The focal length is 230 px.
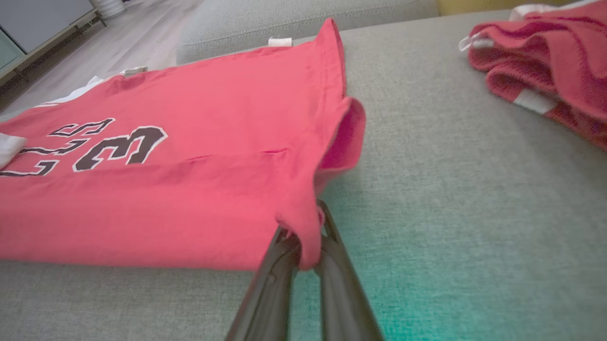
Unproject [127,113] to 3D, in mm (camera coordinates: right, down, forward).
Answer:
(-169, -73, 219)

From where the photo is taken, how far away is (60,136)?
217 mm

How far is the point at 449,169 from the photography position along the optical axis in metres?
0.13

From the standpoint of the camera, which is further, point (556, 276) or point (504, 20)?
point (504, 20)

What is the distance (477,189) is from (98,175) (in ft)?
0.77

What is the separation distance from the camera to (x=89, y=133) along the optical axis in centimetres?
21.1

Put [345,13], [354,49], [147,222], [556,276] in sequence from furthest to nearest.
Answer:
[345,13]
[354,49]
[147,222]
[556,276]

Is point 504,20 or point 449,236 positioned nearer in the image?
point 449,236

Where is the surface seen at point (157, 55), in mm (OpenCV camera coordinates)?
(-898, -821, 1401)

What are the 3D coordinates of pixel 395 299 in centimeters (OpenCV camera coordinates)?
(3.9, 4.7, 9.9)

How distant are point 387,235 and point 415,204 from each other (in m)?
0.02

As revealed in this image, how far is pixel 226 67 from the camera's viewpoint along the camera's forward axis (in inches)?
9.64

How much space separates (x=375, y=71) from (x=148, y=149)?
0.627 ft

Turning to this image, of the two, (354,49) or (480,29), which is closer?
(480,29)

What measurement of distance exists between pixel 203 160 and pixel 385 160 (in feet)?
0.36

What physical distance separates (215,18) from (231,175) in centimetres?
49.8

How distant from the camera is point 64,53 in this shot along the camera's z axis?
6.375 ft

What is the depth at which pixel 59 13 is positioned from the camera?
68.83 inches

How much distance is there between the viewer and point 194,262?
11.6 cm

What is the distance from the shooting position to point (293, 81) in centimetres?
19.9

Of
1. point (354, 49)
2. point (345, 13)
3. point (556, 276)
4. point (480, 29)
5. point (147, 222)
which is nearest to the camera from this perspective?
point (556, 276)

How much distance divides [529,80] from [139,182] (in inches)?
9.69

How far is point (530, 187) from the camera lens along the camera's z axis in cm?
11.6
